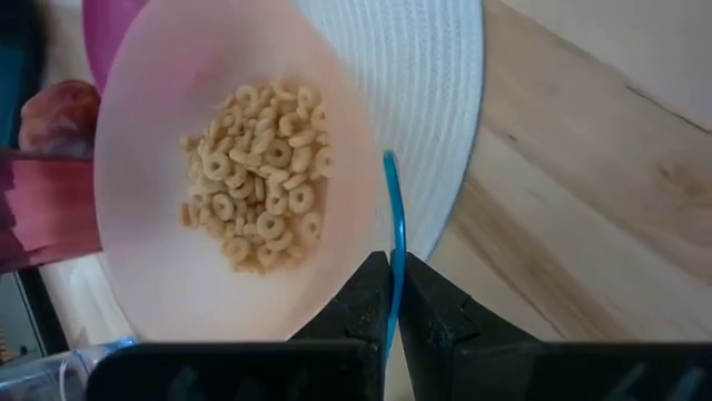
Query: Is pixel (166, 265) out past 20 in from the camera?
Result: no
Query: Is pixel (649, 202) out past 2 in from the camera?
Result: yes
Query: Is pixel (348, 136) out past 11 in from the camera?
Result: no
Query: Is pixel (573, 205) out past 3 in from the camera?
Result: yes
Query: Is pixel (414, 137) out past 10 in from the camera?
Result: no
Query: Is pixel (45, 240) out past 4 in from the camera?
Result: yes
